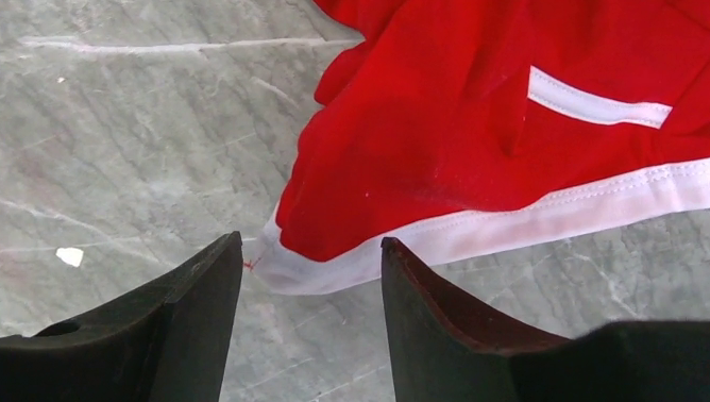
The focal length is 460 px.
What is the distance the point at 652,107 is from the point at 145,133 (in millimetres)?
185

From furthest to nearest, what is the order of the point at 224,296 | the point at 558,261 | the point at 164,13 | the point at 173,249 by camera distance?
the point at 558,261, the point at 173,249, the point at 164,13, the point at 224,296

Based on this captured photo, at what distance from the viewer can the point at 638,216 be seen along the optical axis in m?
0.188

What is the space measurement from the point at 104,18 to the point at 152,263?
0.306ft

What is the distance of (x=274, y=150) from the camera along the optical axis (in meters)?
0.172

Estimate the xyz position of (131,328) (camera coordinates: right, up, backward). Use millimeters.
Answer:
(-36, -20, -72)

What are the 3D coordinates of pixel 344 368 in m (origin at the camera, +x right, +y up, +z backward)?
(-0.005, -0.078, -0.218)

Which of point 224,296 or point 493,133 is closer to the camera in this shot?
point 224,296

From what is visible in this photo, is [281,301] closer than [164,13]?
No

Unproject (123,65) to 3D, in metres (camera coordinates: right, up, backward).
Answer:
(-0.080, 0.047, -0.152)

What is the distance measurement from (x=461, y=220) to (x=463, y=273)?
0.033 meters

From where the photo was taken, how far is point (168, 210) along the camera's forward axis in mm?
174

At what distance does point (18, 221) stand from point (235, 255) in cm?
9.9

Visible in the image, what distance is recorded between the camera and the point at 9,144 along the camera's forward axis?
155 mm

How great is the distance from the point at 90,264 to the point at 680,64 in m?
0.235

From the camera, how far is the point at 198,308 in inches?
3.78

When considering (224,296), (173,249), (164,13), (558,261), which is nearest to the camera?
(224,296)

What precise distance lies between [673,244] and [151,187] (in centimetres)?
22.9

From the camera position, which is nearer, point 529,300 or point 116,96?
point 116,96

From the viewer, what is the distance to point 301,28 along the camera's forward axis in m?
0.157

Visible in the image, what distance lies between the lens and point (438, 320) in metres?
0.081

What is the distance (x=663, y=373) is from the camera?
33mm

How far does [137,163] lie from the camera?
0.166m
